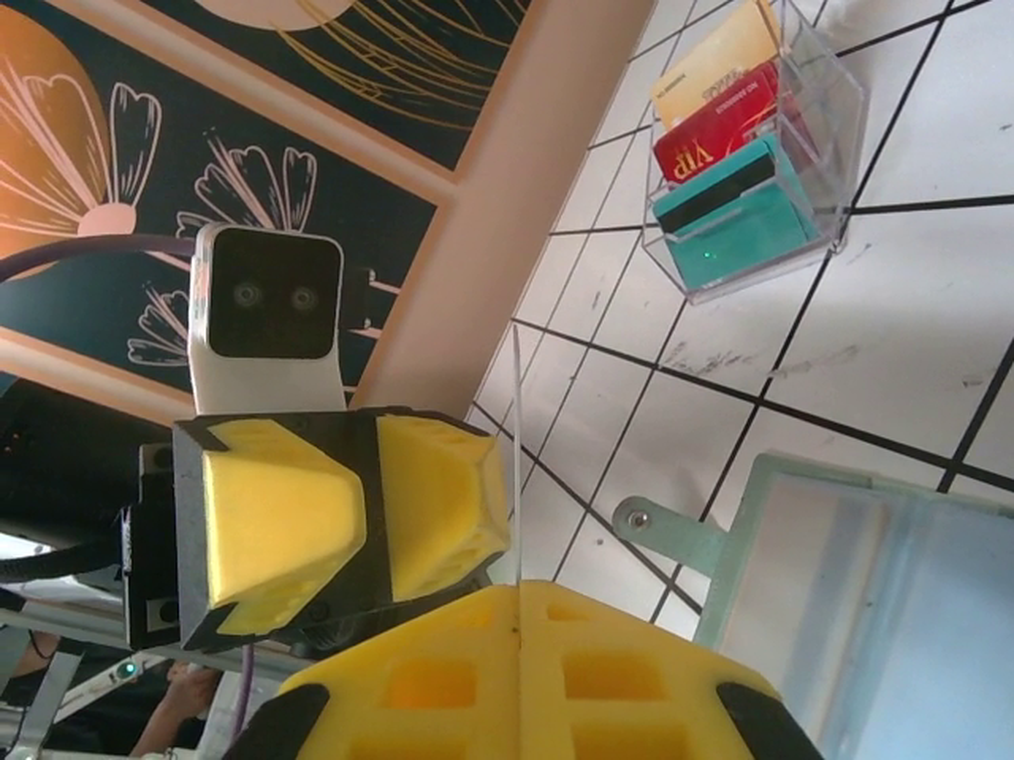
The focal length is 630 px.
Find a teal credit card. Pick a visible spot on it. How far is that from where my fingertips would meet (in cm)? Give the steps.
Where the fingertips would meet: at (520, 617), depth ≈ 9.3 cm
Teal credit card: at (731, 220), depth ≈ 32.6 cm
Ahead = object depth - fingertip depth = 32.6 - 9.3 = 23.3 cm
Right of the fingertips ≈ 11.6 cm
Down from the fingertips ≈ -12.1 cm
Distance = √(ahead² + right² + down²) = √(23.3² + 11.6² + (-12.1)²) = 28.7 cm
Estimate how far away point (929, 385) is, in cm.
22.8
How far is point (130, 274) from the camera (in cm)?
63.9
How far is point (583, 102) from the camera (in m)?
0.726
